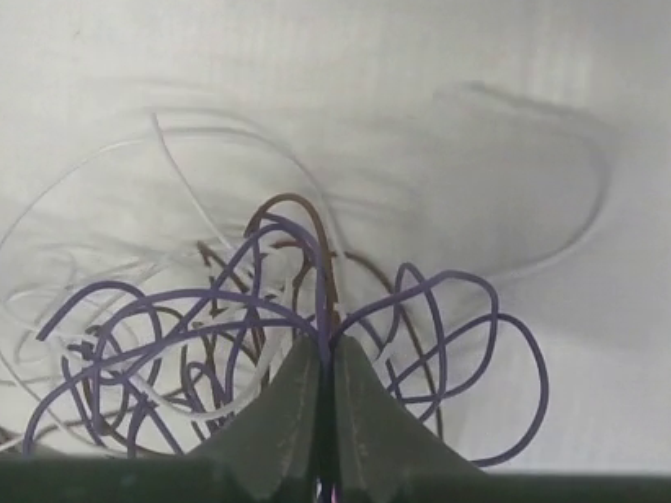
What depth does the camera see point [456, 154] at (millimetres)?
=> 177
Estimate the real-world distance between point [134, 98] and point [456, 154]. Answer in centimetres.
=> 11.1
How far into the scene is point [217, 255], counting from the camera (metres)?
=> 0.217
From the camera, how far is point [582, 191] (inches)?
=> 6.5
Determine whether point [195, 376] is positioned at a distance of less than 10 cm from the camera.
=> Nope.
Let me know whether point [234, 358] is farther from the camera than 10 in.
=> Nope.
